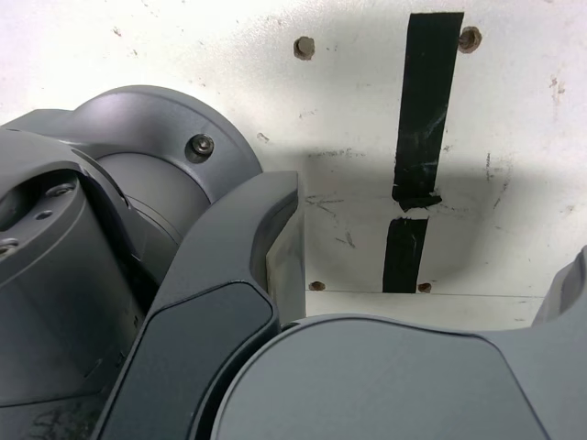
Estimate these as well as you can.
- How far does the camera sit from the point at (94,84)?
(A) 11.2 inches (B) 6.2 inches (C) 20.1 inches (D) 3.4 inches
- B
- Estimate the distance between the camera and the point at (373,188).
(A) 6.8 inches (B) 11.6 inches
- A
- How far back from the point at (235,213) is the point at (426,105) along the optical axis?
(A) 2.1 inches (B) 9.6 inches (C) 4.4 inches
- A
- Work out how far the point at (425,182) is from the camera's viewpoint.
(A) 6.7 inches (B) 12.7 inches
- A
